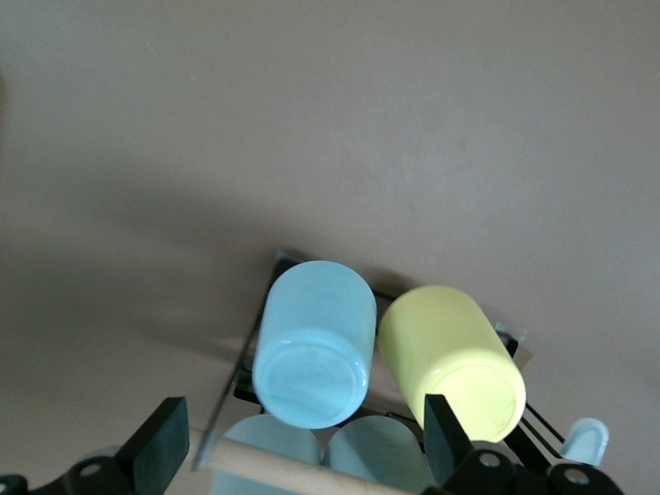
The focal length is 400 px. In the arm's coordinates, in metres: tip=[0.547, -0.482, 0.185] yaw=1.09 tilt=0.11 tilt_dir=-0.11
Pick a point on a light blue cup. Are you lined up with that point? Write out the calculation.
Light blue cup: pixel (314, 355)
Where the gripper would land: (309, 367)
Error right in the picture ~ 0.003 m
Error up in the picture ~ 0.006 m
Picture right, in the arm's axes = (cos(yaw), sin(yaw)) = (cos(1.09), sin(1.09)) = (0.462, 0.887)
Picture up, in the arm's axes = (-sin(yaw), cos(yaw)) = (-0.887, 0.462)
Move = error right * picture right + error up * picture up = 0.003 * (0.462, 0.887) + 0.006 * (-0.887, 0.462) = (-0.004, 0.005) m
New position = tip + move = (0.547, -0.482) + (-0.004, 0.005) = (0.543, -0.477) m
Distance to move = sqrt((-0.004)**2 + 0.005**2) = 0.006 m
Lined up (within 0.02 m)? 0.006 < 0.02, so yes
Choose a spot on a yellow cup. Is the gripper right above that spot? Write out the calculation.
Yellow cup: pixel (455, 355)
Where the gripper would land: (309, 367)
Error right in the picture ~ 0.072 m
Error up in the picture ~ 0.003 m
Picture right, in the arm's axes = (cos(yaw), sin(yaw)) = (cos(1.09), sin(1.09)) = (0.462, 0.887)
Picture up, in the arm's axes = (-sin(yaw), cos(yaw)) = (-0.887, 0.462)
Move = error right * picture right + error up * picture up = 0.072 * (0.462, 0.887) + 0.003 * (-0.887, 0.462) = (0.031, 0.065) m
New position = tip + move = (0.547, -0.482) + (0.031, 0.065) = (0.578, -0.417) m
Distance to move = sqrt(0.031**2 + 0.065**2) = 0.072 m
Lined up (within 0.02 m)? 0.072 >= 0.02, so no
